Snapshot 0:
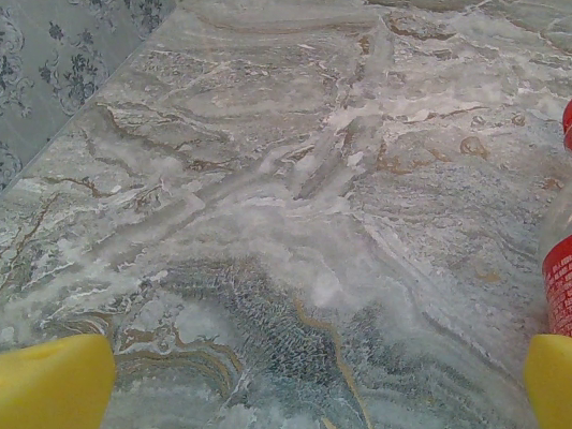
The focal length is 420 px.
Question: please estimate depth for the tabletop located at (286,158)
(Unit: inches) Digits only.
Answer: 8.7

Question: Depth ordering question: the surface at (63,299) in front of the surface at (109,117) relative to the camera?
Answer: yes

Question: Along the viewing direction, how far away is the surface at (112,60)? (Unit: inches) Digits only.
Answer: 15.0

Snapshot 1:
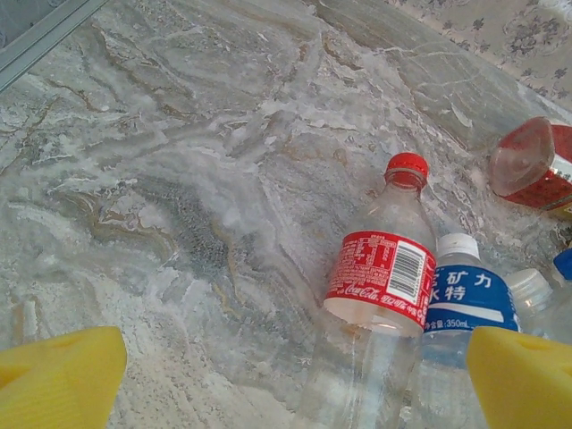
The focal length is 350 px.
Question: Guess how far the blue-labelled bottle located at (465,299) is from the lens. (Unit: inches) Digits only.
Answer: 8.4

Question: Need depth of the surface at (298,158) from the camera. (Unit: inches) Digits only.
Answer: 11.3

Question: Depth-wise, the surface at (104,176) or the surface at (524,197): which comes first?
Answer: surface at (104,176)

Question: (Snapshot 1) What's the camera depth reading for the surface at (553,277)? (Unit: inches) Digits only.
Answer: 12.2

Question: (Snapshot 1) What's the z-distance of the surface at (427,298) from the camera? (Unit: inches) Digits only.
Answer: 8.1

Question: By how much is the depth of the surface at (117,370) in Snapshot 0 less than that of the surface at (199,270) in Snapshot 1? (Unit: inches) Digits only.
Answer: 2.7

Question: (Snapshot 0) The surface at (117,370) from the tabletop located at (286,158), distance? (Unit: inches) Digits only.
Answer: 4.9

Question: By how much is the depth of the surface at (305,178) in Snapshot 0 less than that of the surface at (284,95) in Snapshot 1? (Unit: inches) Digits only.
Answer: 3.7

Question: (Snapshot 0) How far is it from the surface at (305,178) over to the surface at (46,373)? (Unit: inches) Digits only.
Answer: 6.0

